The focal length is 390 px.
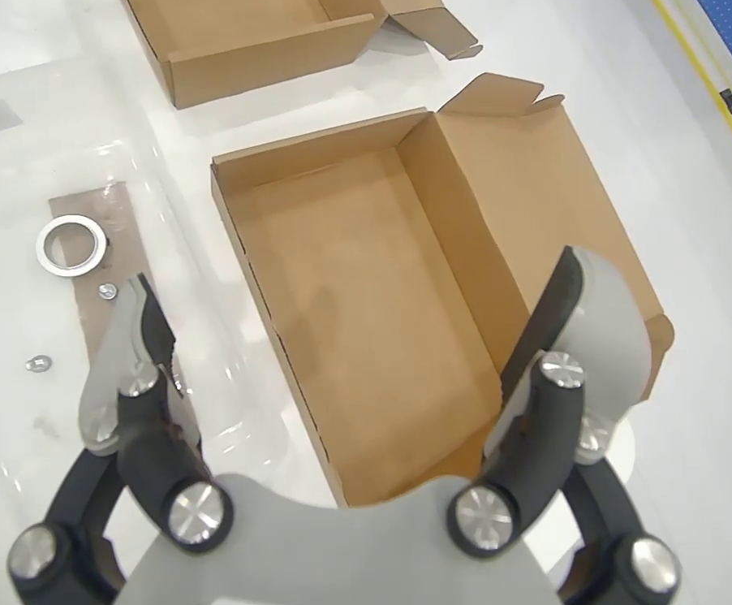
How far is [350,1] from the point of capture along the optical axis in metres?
0.368

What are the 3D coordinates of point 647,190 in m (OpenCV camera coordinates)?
(1.302, -0.519, 1.783)

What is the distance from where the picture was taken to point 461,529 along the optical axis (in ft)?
0.198

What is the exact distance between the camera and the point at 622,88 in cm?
183.3

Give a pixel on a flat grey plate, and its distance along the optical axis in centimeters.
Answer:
(107,265), 30.3 centimeters

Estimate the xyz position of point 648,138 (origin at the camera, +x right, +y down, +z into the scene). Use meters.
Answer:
(1.390, -0.799, 1.849)

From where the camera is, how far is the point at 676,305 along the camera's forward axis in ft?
5.676

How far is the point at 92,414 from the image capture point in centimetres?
8.2

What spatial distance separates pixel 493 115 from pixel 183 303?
386mm

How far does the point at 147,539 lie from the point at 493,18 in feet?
6.686

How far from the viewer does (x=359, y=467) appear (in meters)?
0.361

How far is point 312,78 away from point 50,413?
0.394m

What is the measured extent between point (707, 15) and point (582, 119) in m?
1.393

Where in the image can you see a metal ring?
(71, 244)

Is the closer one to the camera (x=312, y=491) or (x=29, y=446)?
(x=29, y=446)

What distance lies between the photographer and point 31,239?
28.0 centimetres

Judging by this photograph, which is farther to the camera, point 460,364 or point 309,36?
point 460,364

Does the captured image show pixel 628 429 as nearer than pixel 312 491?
No

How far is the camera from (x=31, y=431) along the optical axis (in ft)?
0.893
